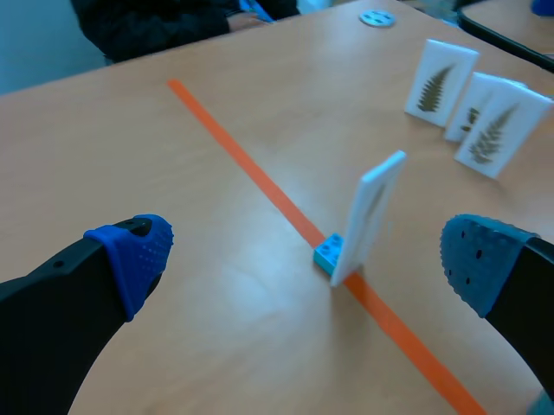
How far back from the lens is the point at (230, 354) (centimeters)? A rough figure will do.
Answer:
approximately 29cm
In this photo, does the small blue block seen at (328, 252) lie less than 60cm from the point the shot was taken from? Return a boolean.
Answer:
true
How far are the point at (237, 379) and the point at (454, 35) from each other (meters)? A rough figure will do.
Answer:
approximately 0.75m
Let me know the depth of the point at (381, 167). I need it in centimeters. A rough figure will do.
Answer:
approximately 23cm
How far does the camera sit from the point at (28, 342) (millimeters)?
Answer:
approximately 62mm
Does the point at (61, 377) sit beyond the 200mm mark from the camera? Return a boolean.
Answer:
false
